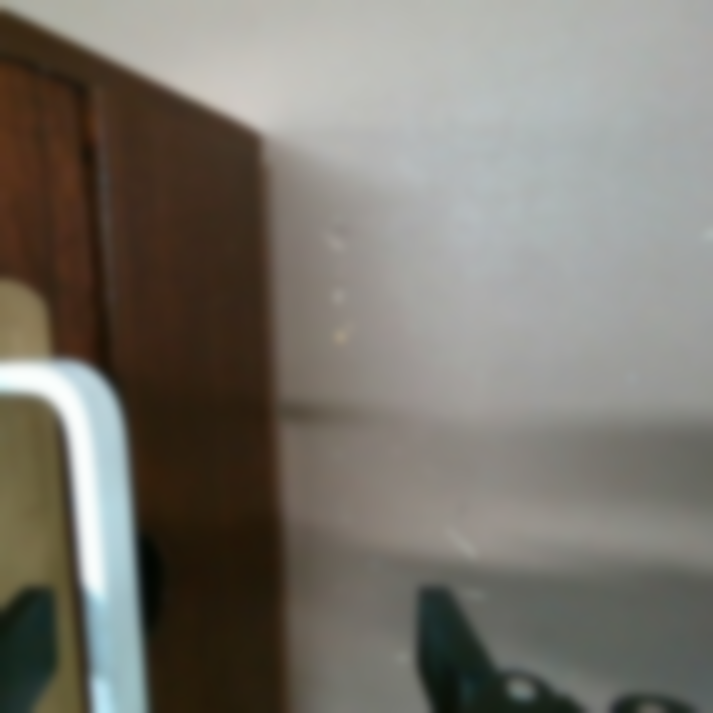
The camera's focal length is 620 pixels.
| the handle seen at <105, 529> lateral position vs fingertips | Left 3.0 centimeters |
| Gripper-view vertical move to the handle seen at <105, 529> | Up |
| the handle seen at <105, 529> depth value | 14.5 centimeters |
